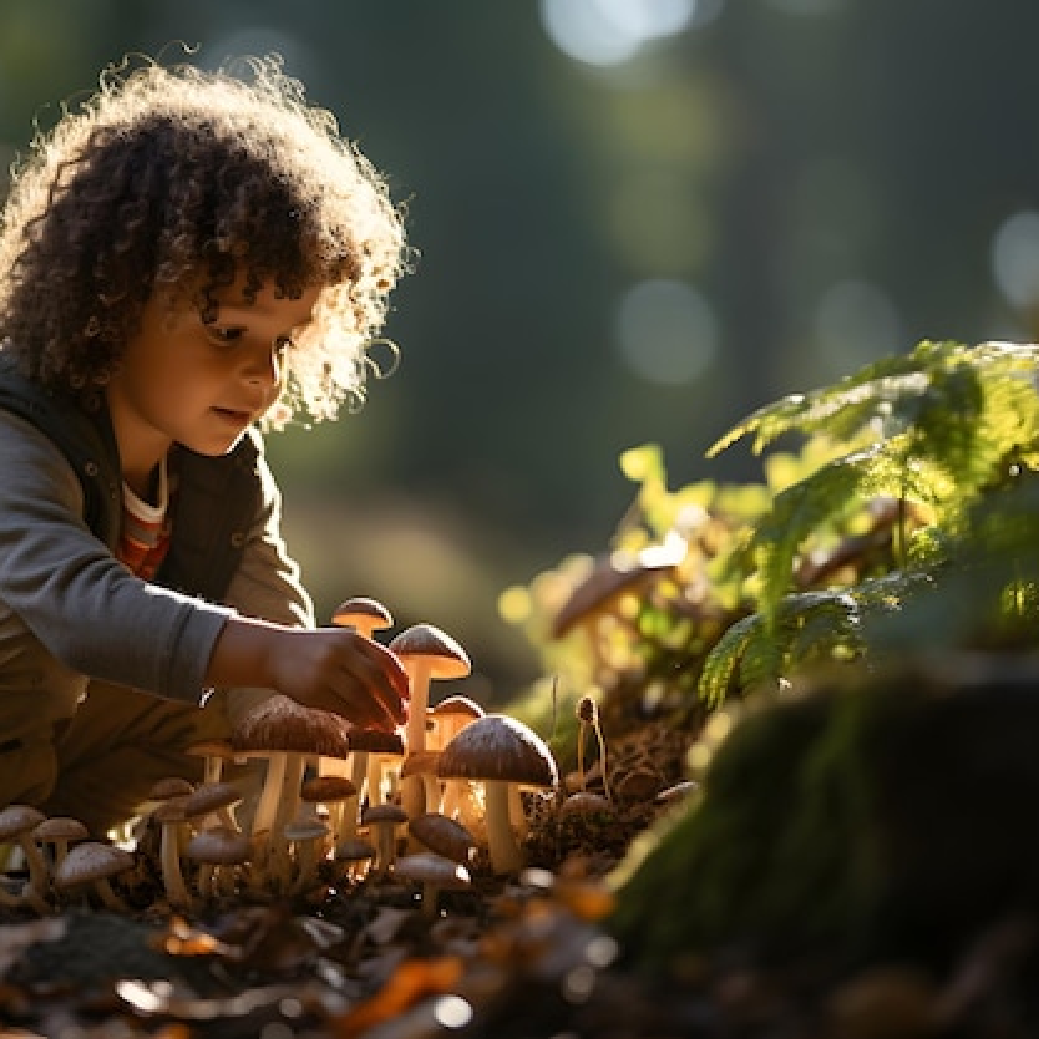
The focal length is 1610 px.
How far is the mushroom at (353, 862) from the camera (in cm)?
365.6
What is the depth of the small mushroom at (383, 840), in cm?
369.3
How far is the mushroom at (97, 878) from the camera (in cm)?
357.0
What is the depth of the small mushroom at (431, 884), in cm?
326.4
